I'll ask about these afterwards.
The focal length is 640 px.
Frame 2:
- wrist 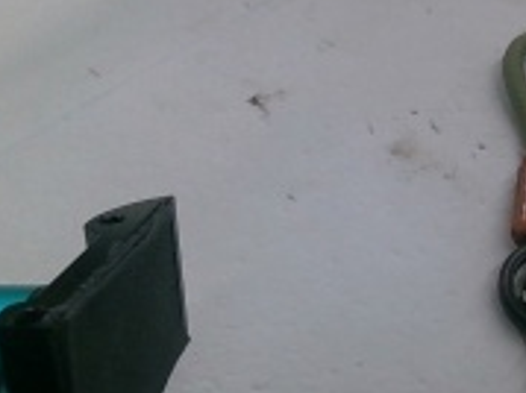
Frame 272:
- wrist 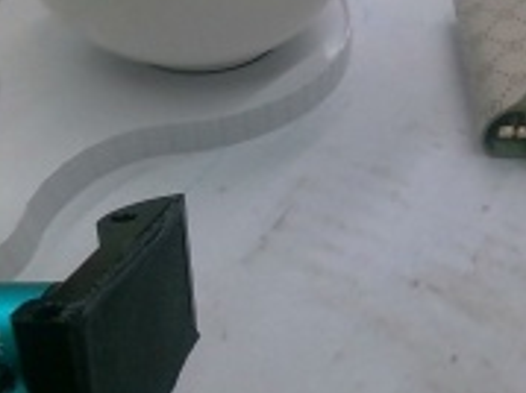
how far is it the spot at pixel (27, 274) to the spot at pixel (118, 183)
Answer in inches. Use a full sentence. The spot at pixel (27, 274) and the spot at pixel (118, 183) are 1.9 in apart.
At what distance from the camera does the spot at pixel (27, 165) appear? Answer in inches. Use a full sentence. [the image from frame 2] The distance between the lens and the spot at pixel (27, 165) is 7.8 in.
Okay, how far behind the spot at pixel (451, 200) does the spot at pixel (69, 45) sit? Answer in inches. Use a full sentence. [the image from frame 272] Depth-wise, the spot at pixel (69, 45) exceeds the spot at pixel (451, 200) by 2.1 in.
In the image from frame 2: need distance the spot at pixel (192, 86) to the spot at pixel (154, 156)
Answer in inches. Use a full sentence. The estimated distance from the spot at pixel (154, 156) to the spot at pixel (192, 86) is 1.3 in.
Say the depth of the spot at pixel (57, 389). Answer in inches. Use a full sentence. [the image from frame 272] Relative to the camera, the spot at pixel (57, 389) sits at a depth of 2.9 in.
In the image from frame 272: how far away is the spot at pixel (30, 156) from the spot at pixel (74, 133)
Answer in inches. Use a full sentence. The straight-line distance between the spot at pixel (74, 133) and the spot at pixel (30, 156) is 0.7 in.
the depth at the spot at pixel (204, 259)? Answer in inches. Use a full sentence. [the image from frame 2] The camera sees the spot at pixel (204, 259) at a depth of 6.7 in.
